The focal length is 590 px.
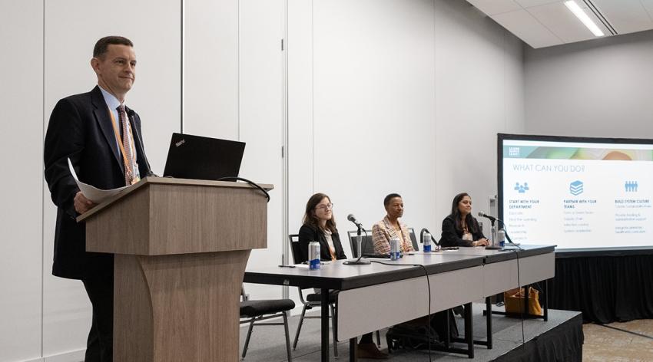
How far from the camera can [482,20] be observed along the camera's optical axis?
8.48 meters

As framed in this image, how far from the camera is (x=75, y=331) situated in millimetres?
3750

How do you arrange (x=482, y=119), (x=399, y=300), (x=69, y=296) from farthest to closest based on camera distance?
1. (x=482, y=119)
2. (x=69, y=296)
3. (x=399, y=300)

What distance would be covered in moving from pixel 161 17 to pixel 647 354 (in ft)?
16.0

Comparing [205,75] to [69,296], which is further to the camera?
[205,75]

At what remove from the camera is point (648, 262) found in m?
7.23

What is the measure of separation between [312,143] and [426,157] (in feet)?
6.97

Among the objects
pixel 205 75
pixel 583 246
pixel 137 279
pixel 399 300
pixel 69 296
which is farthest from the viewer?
pixel 583 246

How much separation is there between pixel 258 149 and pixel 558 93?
234 inches

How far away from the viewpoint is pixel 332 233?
4.53m

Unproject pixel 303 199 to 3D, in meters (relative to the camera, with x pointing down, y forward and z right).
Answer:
(0.17, 5.49, -0.21)

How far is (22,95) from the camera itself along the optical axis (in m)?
3.53

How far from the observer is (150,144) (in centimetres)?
421

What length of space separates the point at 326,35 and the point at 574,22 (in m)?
3.95

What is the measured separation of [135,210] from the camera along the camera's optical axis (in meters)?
1.53

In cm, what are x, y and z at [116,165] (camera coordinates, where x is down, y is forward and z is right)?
(-5, 185, -66)

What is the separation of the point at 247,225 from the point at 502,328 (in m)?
3.68

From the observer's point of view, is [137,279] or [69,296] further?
[69,296]

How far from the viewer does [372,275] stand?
9.34 feet

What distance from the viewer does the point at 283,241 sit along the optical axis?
5289mm

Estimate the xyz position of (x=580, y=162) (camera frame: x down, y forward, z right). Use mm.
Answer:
(-220, 7223, 3092)

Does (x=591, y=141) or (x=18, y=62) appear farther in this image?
(x=591, y=141)

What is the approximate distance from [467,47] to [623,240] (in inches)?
125
